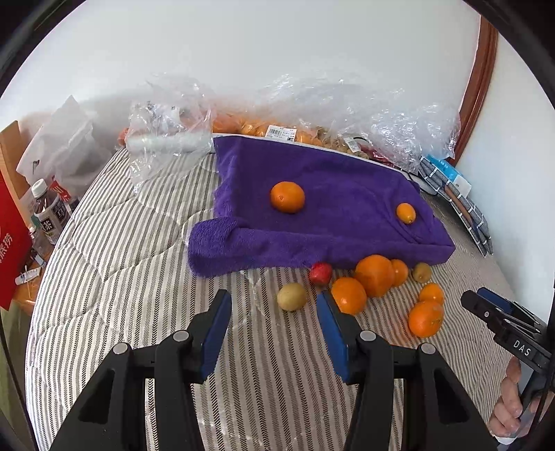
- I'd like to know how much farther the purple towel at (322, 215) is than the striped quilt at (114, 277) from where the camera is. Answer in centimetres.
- About 10.6 cm.
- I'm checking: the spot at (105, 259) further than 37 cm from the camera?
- No.
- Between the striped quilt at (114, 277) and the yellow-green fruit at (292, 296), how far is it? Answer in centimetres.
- About 16.6 cm.
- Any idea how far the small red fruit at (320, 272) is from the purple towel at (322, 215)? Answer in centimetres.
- About 9.9 cm.
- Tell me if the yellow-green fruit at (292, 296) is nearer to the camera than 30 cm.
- Yes.
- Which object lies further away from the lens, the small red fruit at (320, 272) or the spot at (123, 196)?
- The spot at (123, 196).
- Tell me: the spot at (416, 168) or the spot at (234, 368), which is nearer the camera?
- The spot at (234, 368).
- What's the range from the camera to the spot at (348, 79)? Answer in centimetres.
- About 36.3 cm.
